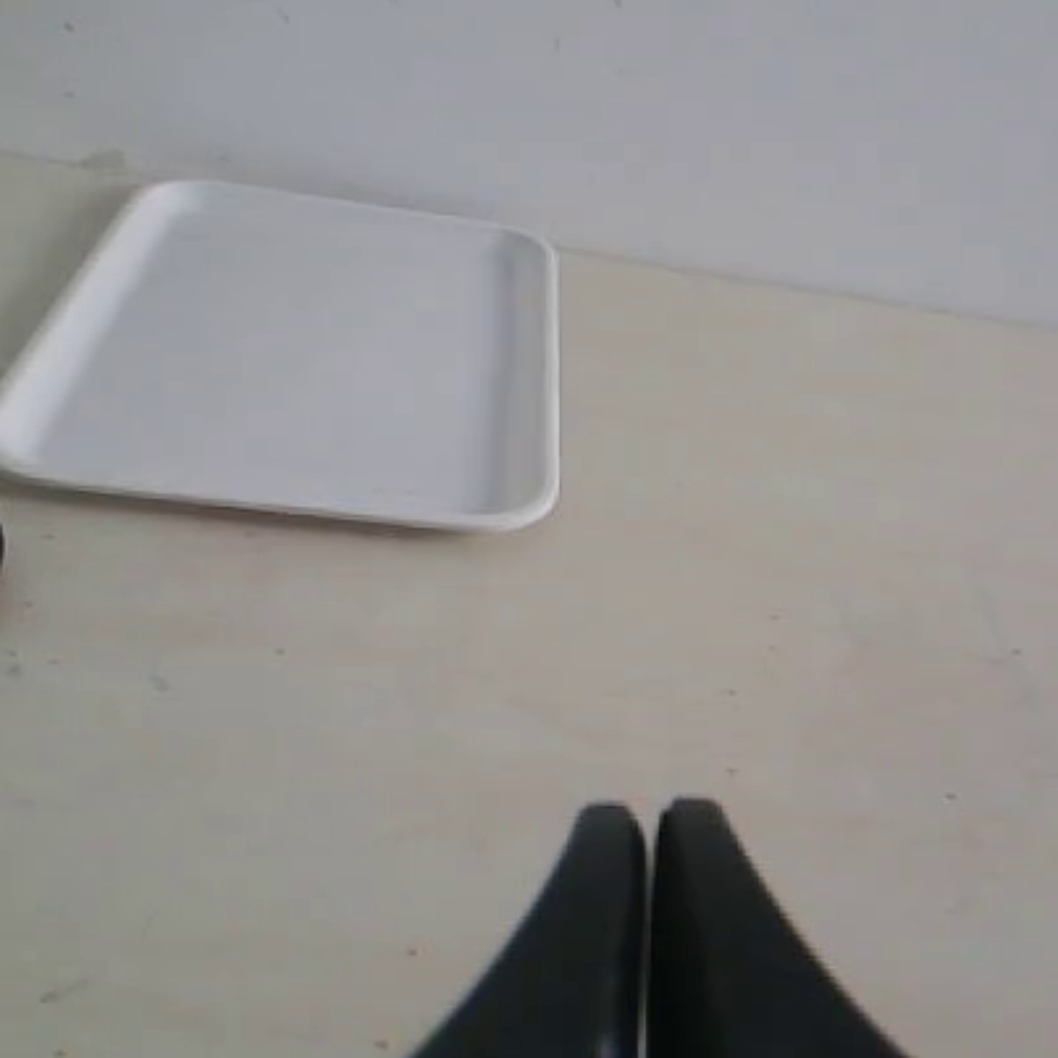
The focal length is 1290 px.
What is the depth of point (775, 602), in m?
0.456
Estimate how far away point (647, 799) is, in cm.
36.9
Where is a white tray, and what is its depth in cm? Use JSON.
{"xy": [279, 353], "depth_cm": 52.7}
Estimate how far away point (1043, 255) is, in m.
0.671
